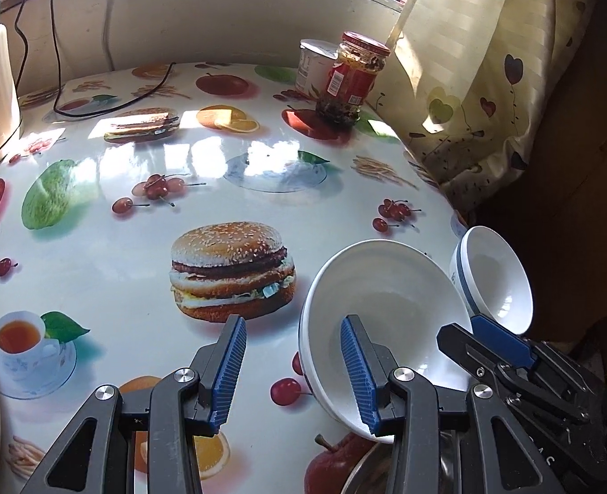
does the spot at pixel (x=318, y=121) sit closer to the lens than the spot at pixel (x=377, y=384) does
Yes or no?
No.

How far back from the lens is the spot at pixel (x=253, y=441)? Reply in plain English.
The distance between the lens and the spot at pixel (x=253, y=441) is 13.5 cm.

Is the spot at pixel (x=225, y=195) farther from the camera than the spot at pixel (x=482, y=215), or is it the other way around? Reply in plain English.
From the camera's viewpoint, the farther of the spot at pixel (x=225, y=195) and the spot at pixel (x=482, y=215) is the spot at pixel (x=482, y=215).

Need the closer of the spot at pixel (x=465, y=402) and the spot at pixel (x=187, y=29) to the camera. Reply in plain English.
The nearer to the camera, of the spot at pixel (x=465, y=402) and the spot at pixel (x=187, y=29), is the spot at pixel (x=465, y=402).

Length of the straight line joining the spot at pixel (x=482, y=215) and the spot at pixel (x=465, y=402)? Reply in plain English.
A straight line from the spot at pixel (x=482, y=215) to the spot at pixel (x=465, y=402) would be 99.4 cm long.

